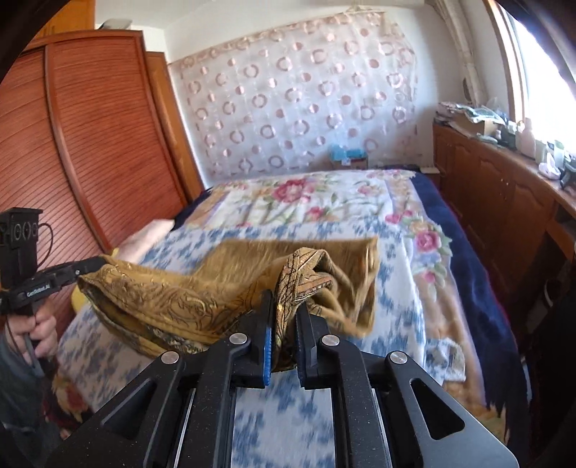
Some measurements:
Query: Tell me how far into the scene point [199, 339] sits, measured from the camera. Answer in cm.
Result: 13.5 cm.
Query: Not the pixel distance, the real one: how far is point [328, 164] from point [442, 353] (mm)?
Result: 1912 mm.
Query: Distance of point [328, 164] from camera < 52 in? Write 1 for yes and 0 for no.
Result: 0
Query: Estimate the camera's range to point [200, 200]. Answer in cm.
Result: 137.0 cm.
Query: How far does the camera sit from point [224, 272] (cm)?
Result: 35.8 cm.
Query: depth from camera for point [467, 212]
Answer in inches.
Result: 47.3 in.
